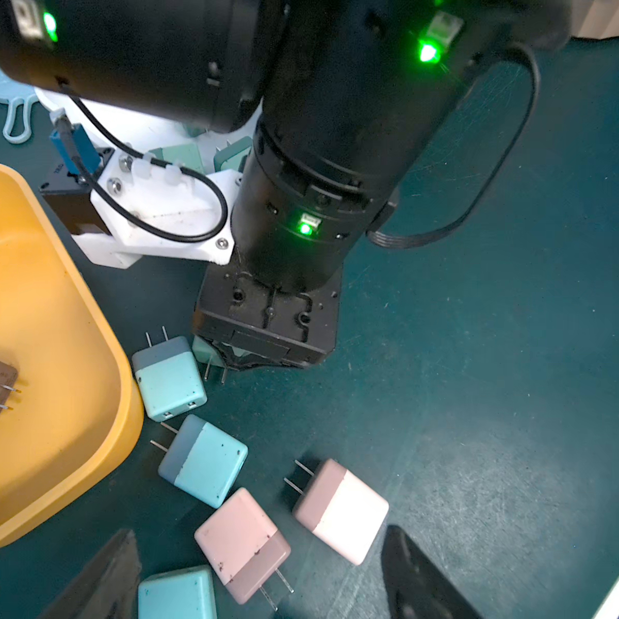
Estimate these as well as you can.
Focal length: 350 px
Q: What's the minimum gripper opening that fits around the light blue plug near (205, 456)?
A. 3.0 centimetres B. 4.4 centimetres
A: B
